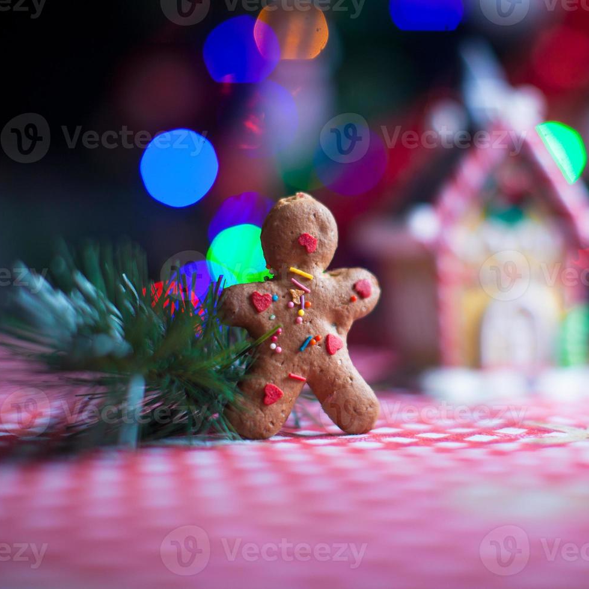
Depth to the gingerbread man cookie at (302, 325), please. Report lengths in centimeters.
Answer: 41.9 centimeters
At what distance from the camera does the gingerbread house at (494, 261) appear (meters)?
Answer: 0.558 meters
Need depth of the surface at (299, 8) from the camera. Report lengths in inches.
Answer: 31.7 inches
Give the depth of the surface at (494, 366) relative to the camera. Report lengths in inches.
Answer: 21.7 inches
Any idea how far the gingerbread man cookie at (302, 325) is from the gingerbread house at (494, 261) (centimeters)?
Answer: 16.9 centimeters
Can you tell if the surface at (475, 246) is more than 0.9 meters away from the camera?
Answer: no
